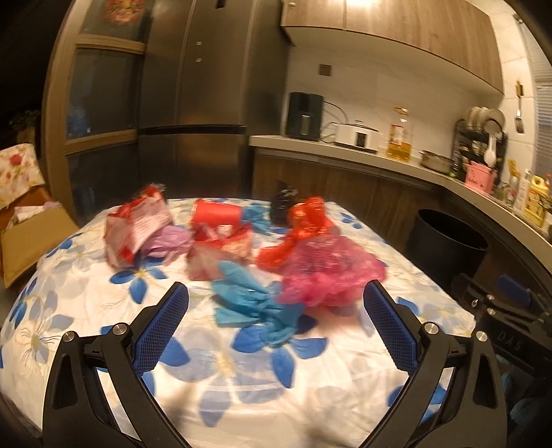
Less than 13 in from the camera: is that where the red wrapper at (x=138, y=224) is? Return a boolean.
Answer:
True
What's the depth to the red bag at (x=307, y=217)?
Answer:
31.3 cm.
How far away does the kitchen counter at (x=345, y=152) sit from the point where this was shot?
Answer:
88.5 cm.
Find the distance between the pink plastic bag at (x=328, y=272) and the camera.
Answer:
22.8 cm.
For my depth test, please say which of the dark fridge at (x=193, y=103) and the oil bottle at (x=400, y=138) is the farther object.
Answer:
The oil bottle.
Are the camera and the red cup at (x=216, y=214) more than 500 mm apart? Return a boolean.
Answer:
False
